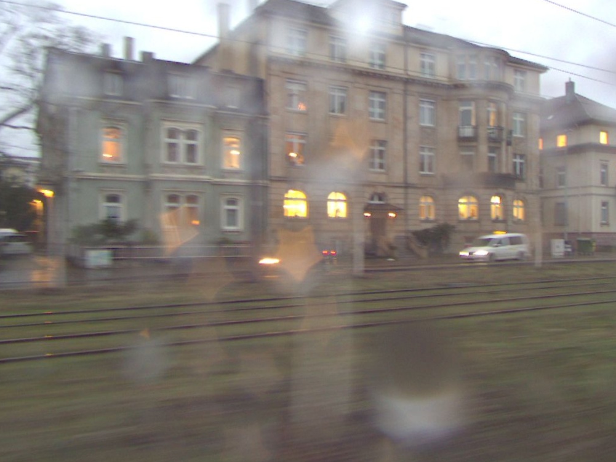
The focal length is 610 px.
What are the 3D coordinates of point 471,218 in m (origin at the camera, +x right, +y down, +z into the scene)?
(13.13, -0.94, 48.81)

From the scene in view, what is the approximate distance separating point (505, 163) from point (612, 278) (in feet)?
124

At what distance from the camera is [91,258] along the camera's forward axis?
31.8m

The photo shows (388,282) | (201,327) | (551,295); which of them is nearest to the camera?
(201,327)

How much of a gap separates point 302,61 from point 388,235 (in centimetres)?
4337

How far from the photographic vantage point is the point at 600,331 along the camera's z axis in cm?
872

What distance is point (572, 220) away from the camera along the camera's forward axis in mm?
60987

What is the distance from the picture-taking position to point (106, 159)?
36.0 m

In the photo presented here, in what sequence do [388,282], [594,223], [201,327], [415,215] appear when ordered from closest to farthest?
[201,327], [388,282], [415,215], [594,223]

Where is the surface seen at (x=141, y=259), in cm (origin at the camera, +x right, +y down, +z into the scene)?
(-920, 151, 3340)

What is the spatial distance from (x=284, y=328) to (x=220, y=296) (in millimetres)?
4604

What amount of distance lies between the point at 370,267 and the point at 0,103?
56.7ft

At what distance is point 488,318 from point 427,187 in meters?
39.8

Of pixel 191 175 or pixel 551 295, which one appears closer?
pixel 551 295

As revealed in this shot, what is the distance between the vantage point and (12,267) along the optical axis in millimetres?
35200

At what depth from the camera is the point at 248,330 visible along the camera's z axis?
925 cm

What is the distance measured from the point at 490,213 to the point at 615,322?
41.1 m

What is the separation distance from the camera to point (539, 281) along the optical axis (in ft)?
55.2

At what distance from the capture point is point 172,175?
3680cm

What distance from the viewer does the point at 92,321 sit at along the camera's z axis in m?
10.0

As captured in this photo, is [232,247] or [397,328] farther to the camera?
[232,247]

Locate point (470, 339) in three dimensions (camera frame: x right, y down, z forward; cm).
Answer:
(220, 141, 821)
